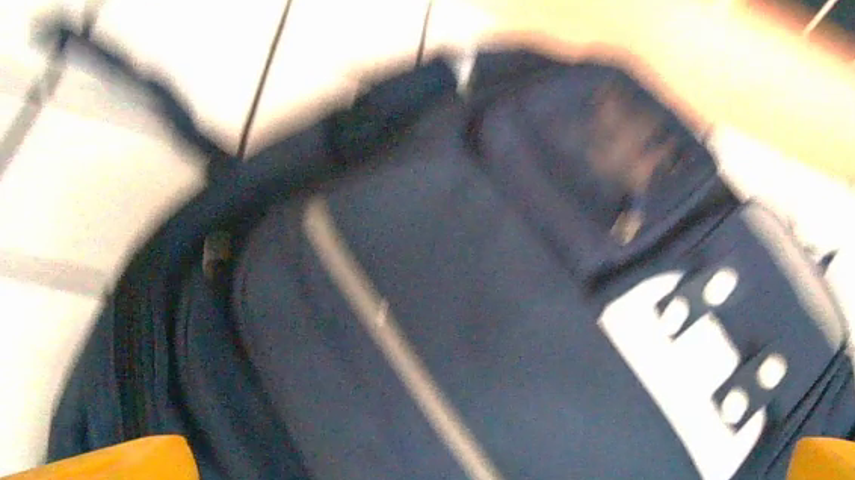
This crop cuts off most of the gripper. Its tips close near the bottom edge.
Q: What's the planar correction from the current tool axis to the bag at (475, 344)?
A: Move the gripper 0.5 cm left and 9.1 cm down.
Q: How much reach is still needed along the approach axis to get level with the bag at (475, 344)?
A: Something like 16.2 cm.
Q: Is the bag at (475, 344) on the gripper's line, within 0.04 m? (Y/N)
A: N
